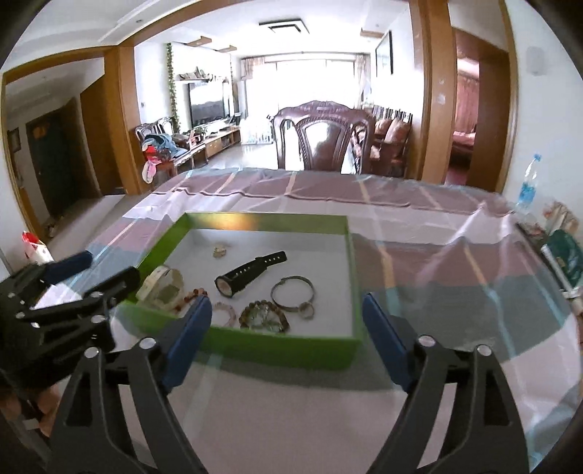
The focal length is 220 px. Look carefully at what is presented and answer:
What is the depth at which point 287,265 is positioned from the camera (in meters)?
0.34

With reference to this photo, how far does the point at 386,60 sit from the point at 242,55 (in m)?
3.75

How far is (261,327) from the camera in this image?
258 millimetres

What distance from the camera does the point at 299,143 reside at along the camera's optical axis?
94.7 centimetres

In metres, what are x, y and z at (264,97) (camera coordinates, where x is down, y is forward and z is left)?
(-3.617, 5.008, 0.613)

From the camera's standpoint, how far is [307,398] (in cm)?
18.5

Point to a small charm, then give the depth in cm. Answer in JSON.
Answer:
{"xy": [219, 251], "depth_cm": 37.3}

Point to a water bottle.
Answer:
(528,186)

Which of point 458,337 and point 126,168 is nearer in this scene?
point 458,337

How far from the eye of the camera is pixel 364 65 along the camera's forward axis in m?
4.11

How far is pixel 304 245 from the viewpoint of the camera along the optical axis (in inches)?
13.87

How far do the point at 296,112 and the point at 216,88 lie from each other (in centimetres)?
451.1

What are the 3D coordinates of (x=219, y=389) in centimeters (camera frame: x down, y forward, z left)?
(16.5, 19.3, 7.5)

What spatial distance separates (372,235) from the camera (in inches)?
16.19

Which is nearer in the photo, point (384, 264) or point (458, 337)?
point (458, 337)

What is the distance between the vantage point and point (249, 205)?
0.53m

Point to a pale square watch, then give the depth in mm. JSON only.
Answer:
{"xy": [162, 288], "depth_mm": 261}

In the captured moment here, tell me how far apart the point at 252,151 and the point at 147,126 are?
2.05 m

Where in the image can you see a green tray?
(350, 255)

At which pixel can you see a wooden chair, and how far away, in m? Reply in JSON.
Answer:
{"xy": [324, 140], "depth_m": 0.915}

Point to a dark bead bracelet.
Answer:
(263, 315)

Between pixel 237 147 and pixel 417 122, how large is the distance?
3710 mm

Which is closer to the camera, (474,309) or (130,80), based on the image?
(474,309)
